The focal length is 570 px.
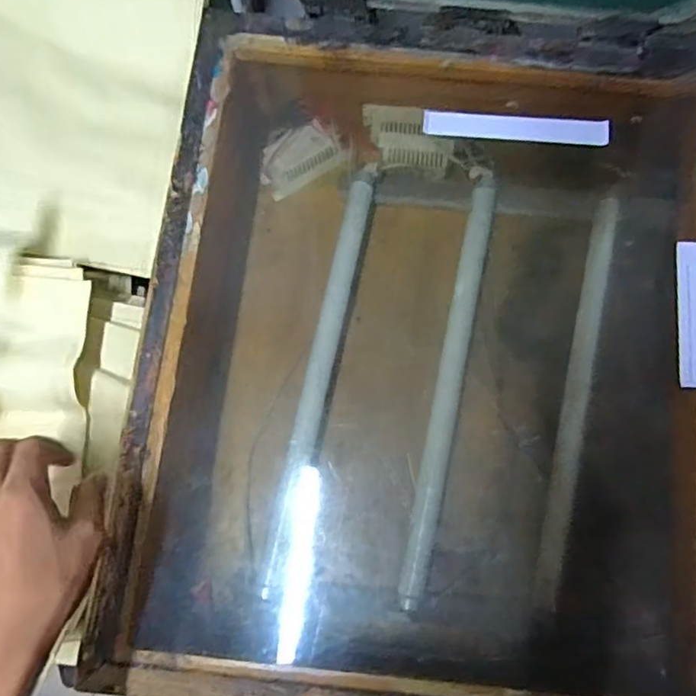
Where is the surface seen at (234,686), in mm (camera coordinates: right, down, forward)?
(-85, 260, 419)

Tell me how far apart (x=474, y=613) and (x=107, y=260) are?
47.0cm

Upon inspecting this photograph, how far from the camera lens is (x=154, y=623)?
536mm

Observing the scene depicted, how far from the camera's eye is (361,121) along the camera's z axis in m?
0.667

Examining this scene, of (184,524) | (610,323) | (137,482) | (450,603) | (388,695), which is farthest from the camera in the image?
(610,323)

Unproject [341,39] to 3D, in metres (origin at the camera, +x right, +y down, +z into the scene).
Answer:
(-0.003, -0.279, 0.561)

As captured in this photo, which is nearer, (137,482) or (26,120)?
(137,482)

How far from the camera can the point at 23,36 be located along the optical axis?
57.5cm

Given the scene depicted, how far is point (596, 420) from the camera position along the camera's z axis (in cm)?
62.8

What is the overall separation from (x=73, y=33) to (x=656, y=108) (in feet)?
1.859

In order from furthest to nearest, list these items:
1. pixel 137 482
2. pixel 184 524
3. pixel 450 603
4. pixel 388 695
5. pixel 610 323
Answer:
pixel 610 323 > pixel 184 524 > pixel 450 603 > pixel 137 482 > pixel 388 695

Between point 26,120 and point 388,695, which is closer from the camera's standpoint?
point 388,695

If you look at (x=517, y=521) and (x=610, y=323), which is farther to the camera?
(x=610, y=323)

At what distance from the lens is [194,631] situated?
0.535m

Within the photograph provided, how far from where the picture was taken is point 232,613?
1.781 feet

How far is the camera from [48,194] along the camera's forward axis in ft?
1.770

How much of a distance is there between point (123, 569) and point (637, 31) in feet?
2.114

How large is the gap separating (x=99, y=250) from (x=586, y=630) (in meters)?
0.607

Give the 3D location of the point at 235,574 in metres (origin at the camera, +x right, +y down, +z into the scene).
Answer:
(-0.109, 0.229, 0.558)

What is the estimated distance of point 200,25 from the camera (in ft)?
1.888

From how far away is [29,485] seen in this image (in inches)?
13.87

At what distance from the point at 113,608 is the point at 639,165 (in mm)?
658

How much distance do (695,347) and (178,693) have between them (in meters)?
0.494
